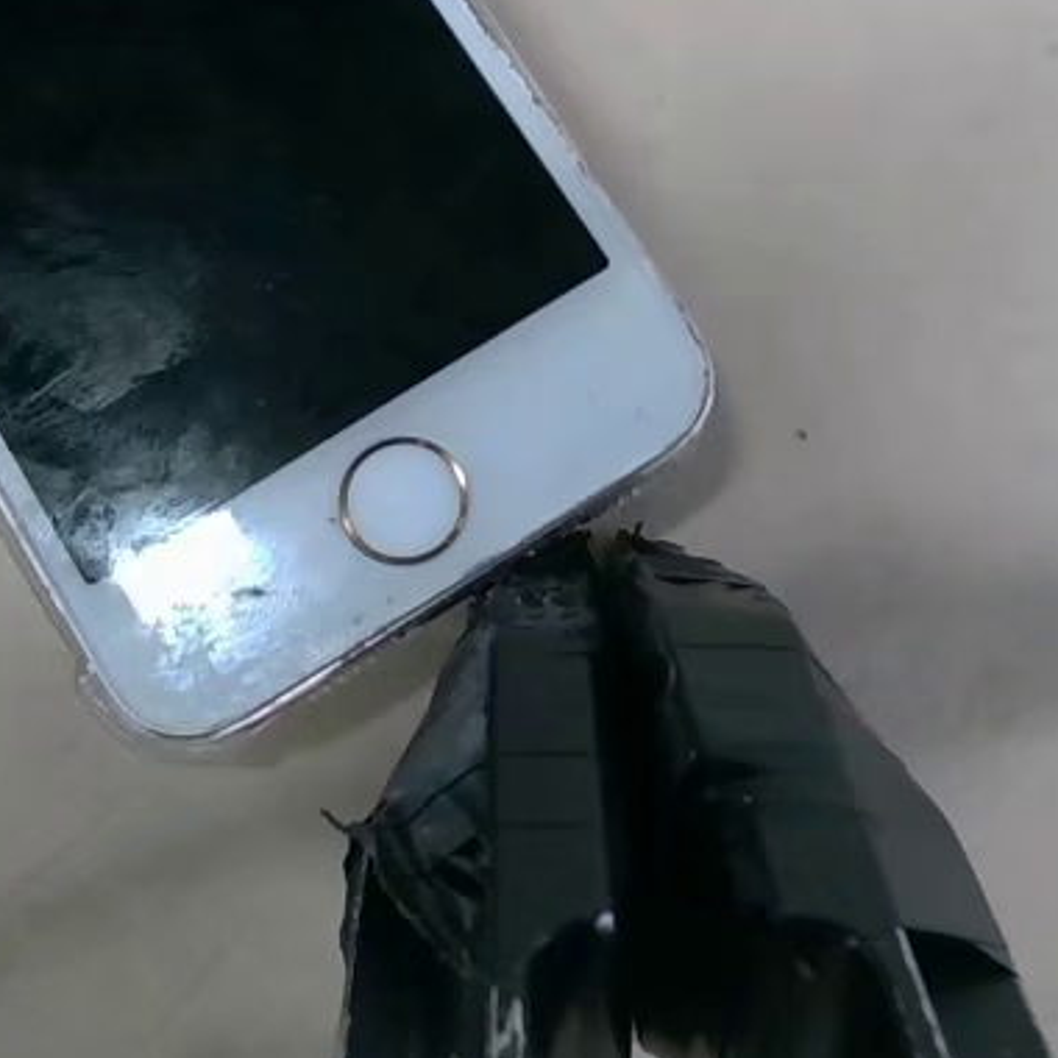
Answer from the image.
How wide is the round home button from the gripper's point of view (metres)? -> 0.010 metres
